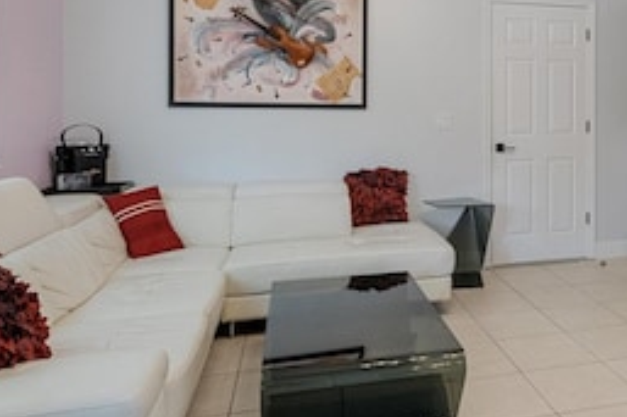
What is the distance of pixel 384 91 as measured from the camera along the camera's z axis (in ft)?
15.6

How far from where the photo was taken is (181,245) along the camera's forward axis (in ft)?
13.8

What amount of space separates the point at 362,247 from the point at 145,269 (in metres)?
1.16

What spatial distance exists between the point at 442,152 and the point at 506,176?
1.88 feet

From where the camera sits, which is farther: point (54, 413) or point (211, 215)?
point (211, 215)

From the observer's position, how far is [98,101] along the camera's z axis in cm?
474

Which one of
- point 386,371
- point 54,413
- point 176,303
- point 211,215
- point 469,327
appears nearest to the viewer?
point 54,413

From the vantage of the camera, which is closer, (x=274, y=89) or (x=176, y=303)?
(x=176, y=303)

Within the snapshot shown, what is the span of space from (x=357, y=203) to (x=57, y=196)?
1754 mm

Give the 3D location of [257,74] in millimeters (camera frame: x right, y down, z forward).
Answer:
(-352, -974, 4696)

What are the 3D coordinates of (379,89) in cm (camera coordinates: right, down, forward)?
(51, -91, 473)

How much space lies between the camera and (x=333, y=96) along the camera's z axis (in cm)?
472

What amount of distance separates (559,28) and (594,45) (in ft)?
1.10

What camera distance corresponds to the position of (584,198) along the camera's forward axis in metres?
4.93

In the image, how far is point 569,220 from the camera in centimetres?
496

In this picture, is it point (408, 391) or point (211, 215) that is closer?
point (408, 391)

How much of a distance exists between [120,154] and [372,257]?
6.45 ft

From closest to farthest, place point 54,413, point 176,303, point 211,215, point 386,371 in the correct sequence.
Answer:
point 54,413
point 386,371
point 176,303
point 211,215

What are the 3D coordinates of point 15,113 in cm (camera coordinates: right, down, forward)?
(-153, -56, 401)

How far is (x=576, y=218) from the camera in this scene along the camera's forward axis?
4961 mm

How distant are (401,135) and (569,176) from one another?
1471 millimetres

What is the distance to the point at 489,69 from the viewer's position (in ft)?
15.5

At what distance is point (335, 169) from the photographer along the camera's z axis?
15.8 ft
